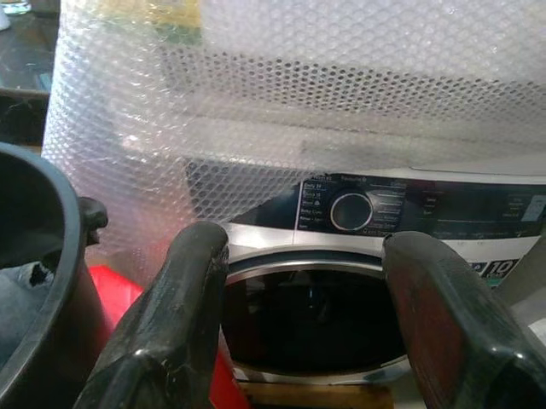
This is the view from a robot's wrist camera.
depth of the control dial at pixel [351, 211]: 40 cm
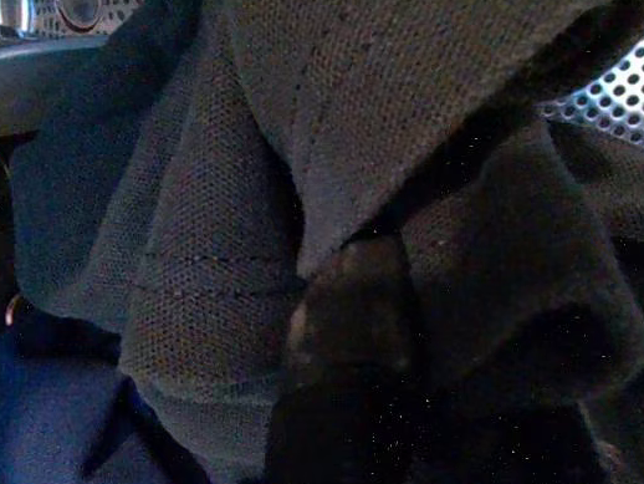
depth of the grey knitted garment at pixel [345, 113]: 7 cm
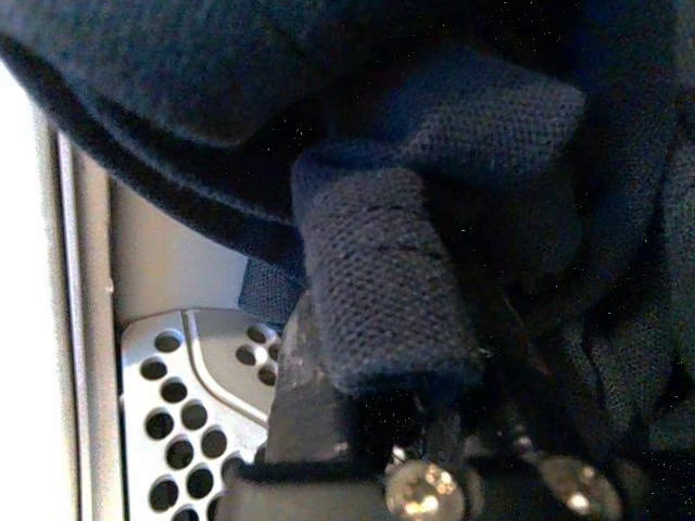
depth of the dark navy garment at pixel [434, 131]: 5 cm
